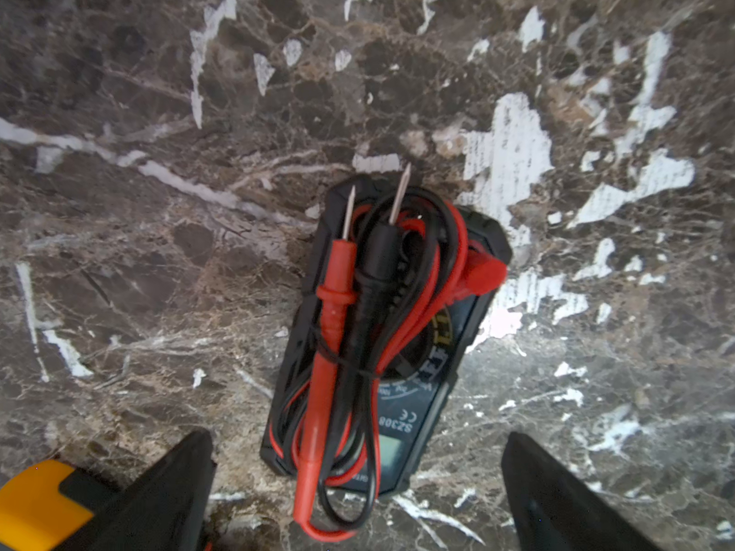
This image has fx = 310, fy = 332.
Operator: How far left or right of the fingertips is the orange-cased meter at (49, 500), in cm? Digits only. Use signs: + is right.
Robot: -14.3
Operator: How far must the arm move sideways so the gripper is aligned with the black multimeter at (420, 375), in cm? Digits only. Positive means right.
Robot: +2.3
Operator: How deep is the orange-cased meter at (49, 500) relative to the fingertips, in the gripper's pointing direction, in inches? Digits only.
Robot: 0.8
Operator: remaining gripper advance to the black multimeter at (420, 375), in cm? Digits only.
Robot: 2.3
